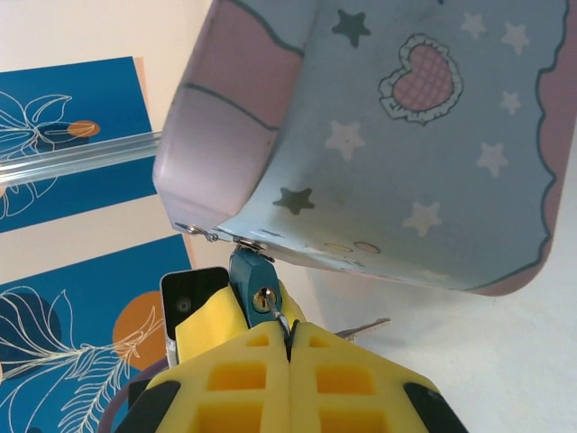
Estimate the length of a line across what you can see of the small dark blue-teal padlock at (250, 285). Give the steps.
Actual size ≈ 1.7 cm
Endpoints: (235, 291), (277, 275)
Size in pixels = √((277 − 235)² + (291 − 275)²) = 45 px
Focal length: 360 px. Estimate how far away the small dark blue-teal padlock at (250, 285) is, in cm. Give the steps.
Distance from the camera = focal length × actual size / size in pixels = 360 × 1.7 / 45 = 13.6 cm
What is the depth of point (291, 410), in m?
0.057
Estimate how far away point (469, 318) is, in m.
0.192
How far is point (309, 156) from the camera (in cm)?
7.7
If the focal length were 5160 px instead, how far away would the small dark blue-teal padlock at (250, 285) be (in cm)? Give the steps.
Distance from the camera = focal length × actual size / size in pixels = 5160 × 1.7 / 45 = 194.9 cm
